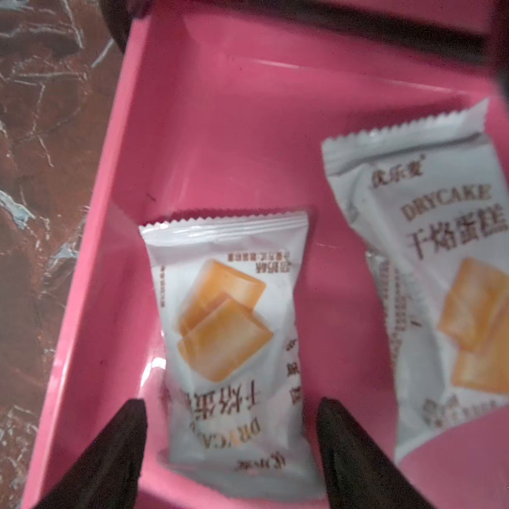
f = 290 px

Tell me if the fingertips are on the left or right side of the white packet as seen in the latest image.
Left.
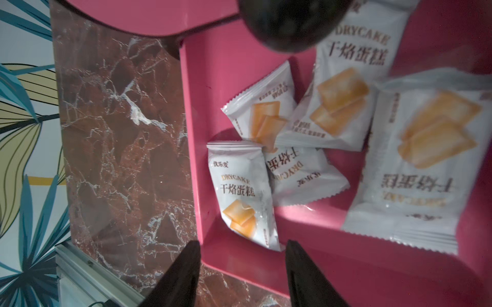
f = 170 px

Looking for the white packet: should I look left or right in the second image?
Right.
